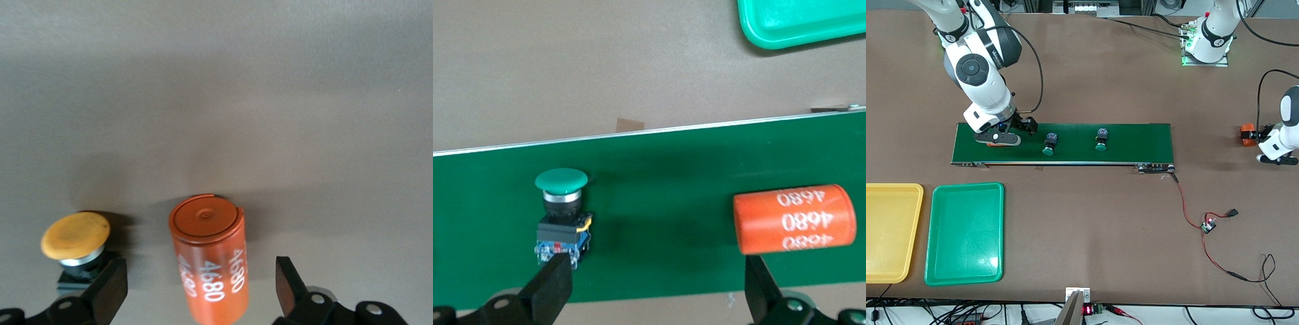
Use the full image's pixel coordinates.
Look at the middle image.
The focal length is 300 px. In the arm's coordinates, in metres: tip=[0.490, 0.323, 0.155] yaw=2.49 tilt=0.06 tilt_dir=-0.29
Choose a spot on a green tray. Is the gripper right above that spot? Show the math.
Green tray: pixel (831, 15)
Going straight down, the gripper lands at: (672, 211)
Offset right in the image ≈ 0.153 m
Offset up in the image ≈ 0.175 m
Image right, in the arm's axes = (cos(yaw), sin(yaw)) = (cos(2.49), sin(2.49)) = (-0.795, 0.606)
Image up, in the arm's axes = (-sin(yaw), cos(yaw)) = (-0.606, -0.795)
Move = offset right × image right + offset up × image up = 0.153 × (-0.795, 0.606) + 0.175 × (-0.606, -0.795) = (-0.228, -0.046) m
New position = tip + move = (0.490, 0.323) + (-0.228, -0.046) = (0.262, 0.277) m
Length of the move = √((-0.228)² + (-0.046)²) = 0.233 m
Lined up (within 0.02 m)? 0.233 ≥ 0.02, so no
